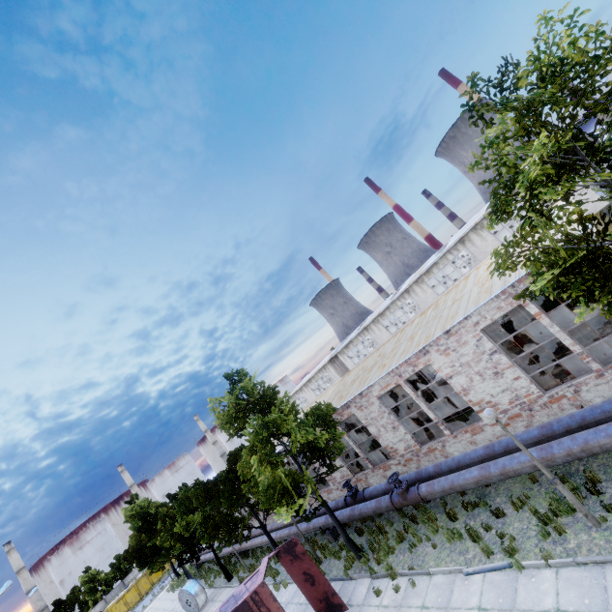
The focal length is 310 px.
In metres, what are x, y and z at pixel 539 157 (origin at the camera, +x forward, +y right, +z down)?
(5.72, 4.31, -2.73)

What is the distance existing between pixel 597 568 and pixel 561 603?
111 cm

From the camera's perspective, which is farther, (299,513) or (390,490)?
(390,490)

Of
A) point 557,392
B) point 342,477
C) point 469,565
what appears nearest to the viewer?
point 469,565

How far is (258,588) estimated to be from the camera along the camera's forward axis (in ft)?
34.5

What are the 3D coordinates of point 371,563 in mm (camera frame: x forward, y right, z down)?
(12672, 2705, 10575)

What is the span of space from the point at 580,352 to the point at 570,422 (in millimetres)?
2570

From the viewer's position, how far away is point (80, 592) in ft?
171

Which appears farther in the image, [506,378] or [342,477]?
[342,477]

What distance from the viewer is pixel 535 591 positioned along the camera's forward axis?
7250 mm

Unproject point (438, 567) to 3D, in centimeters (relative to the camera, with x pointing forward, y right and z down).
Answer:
(996, 427, 843)

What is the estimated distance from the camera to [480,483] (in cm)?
1023

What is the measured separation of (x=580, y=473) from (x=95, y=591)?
243 ft

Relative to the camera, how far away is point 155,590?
1708 inches

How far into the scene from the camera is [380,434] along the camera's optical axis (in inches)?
652

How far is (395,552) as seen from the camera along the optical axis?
12.1 m

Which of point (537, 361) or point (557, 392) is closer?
point (557, 392)

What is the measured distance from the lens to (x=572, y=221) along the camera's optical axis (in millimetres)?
5909

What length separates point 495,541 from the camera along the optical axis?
30.1 ft

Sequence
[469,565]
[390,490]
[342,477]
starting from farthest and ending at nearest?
[342,477]
[390,490]
[469,565]

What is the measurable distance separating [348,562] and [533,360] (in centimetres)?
1372

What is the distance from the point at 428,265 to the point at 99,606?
71.1 m

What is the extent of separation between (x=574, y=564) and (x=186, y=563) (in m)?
25.8
